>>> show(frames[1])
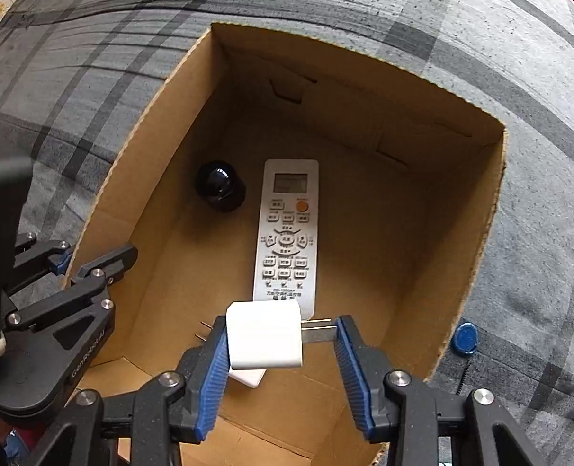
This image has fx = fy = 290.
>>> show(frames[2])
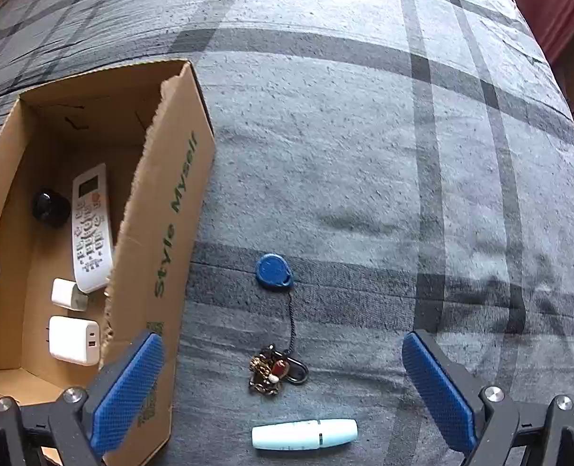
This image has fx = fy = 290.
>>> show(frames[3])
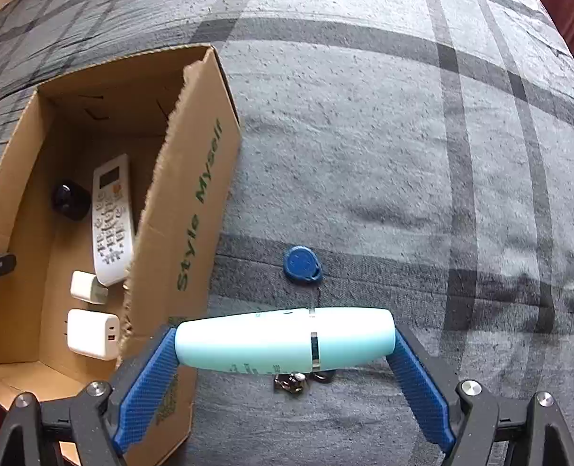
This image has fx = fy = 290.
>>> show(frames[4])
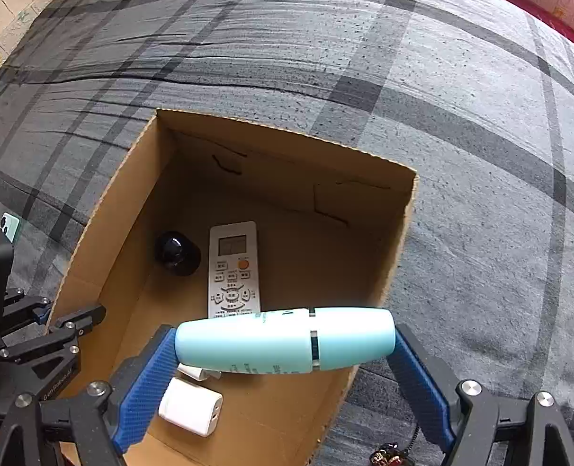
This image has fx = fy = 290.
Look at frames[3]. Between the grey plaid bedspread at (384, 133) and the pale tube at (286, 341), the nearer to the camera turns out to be the pale tube.
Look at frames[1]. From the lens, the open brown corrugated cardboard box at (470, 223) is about 15.1 cm away.
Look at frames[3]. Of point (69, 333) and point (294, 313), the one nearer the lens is point (294, 313).
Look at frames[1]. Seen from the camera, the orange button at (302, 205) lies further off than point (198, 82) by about 4.9 cm.
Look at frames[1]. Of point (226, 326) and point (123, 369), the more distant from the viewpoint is point (123, 369).
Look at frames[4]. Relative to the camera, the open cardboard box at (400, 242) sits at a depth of 15.8 cm.
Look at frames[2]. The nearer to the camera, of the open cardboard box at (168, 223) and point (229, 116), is the open cardboard box at (168, 223).
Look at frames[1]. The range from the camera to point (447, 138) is 17.9 cm.
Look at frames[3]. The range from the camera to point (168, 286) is 16.4 cm.
